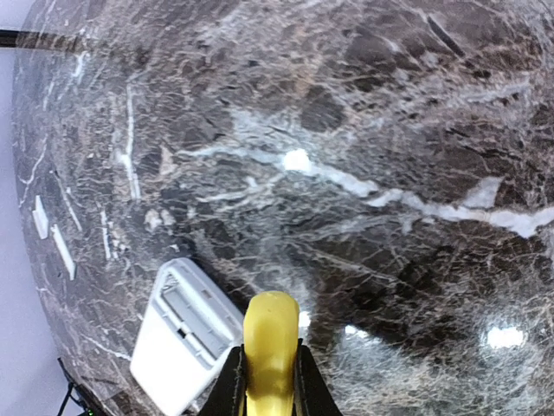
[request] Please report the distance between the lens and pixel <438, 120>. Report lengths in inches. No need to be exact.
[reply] About 3 inches from the camera.
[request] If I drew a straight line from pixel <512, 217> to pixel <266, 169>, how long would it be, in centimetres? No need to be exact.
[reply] I get 9 centimetres.
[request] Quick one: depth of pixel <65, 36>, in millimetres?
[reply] The depth is 214 millimetres.
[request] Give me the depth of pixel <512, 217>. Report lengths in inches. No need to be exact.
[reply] Roughly 3 inches.
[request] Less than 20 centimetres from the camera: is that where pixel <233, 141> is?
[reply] Yep
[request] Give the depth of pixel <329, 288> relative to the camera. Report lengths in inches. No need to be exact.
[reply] The depth is 4 inches.
